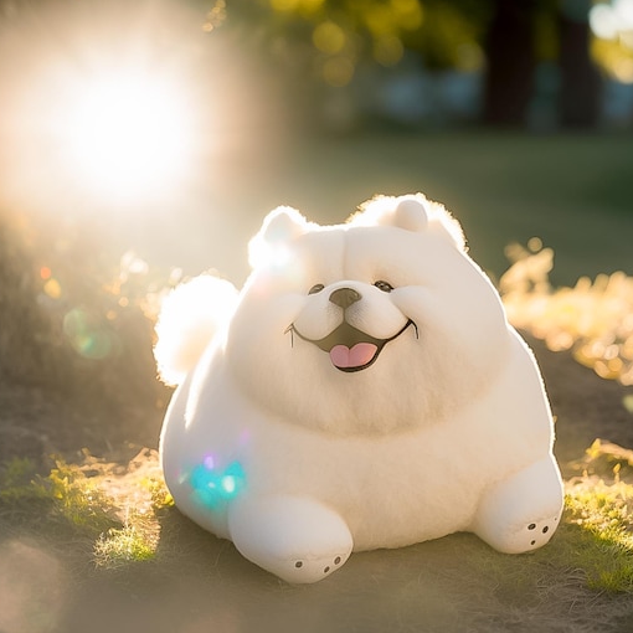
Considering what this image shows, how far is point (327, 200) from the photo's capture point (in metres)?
18.0

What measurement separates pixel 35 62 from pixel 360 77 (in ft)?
120

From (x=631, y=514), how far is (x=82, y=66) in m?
4.54

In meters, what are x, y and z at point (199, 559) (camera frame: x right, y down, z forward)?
(-0.46, 0.94, 4.81)

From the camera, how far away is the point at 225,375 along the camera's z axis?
4.82m

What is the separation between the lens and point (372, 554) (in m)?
4.77

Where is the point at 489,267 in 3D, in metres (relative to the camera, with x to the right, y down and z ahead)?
(1.95, -0.55, 13.94)

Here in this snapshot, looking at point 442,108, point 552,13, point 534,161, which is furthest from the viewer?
point 442,108

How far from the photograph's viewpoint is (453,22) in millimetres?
28888

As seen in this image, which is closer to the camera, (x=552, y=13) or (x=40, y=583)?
(x=40, y=583)

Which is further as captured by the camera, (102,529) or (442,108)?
(442,108)

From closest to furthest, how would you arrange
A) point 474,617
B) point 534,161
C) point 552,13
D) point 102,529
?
point 474,617, point 102,529, point 534,161, point 552,13

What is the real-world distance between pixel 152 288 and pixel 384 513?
11.5ft

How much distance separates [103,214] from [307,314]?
385 cm

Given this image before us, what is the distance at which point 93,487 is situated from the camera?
18.4 ft

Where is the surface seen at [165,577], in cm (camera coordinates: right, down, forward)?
(-57, 98, 466)

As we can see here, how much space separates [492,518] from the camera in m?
4.62

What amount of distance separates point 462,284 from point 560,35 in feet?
83.5

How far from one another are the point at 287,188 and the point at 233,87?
340 centimetres

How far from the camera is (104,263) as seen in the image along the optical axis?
7671mm

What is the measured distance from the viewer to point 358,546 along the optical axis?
464cm

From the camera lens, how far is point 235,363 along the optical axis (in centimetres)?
468

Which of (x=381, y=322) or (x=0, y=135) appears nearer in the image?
(x=381, y=322)
